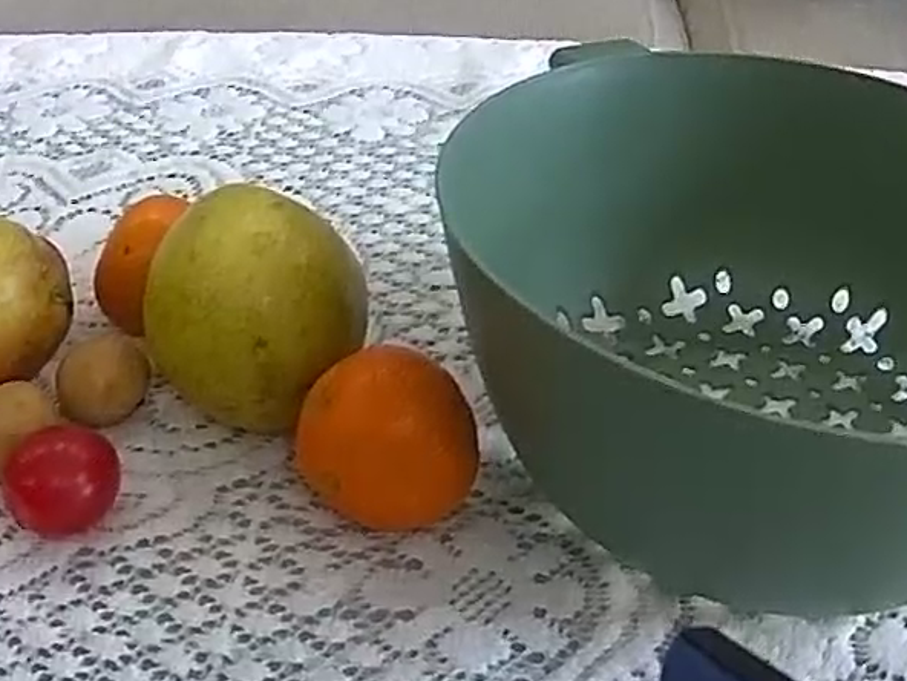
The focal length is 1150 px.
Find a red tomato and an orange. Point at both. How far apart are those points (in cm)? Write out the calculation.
Red tomato: pixel (66, 474), depth ≈ 29.3 cm
Orange: pixel (382, 439), depth ≈ 28.0 cm
Gap in the image plane ≈ 8.1 cm
Depth gap = 29.3 - 28.0 = 1.3 cm
Straight-line distance = √(gap in the image plane² + depth gap²) = √(8.1² + 1.3²) = 8.2 cm
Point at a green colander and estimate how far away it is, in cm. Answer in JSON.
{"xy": [808, 335], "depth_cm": 35.4}
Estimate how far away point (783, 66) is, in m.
0.340
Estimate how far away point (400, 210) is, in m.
0.441
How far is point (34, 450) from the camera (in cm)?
29.8
